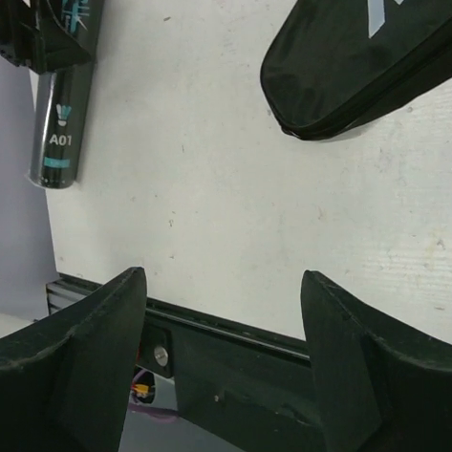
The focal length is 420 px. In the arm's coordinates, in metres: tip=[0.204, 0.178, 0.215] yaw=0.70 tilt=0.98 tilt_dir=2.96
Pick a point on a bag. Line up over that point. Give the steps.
Bag: pixel (382, 63)
Spot straight below the gripper: (425, 211)
Error right in the picture: about -0.035 m
Error up in the picture: about 0.107 m
Picture right, in the arm's axes = (cos(yaw), sin(yaw)) = (cos(0.70), sin(0.70)) = (0.765, 0.644)
Picture up, in the arm's axes = (-sin(yaw), cos(yaw)) = (-0.644, 0.765)
Move = error right * picture right + error up * picture up = -0.035 * (0.765, 0.644) + 0.107 * (-0.644, 0.765) = (-0.096, 0.059) m
New position = tip + move = (0.204, 0.178) + (-0.096, 0.059) = (0.108, 0.237) m
Length of the move = sqrt((-0.096)^2 + 0.059^2) = 0.113 m
Lined up before the move (within 0.02 m)? 0.113 >= 0.02, so no
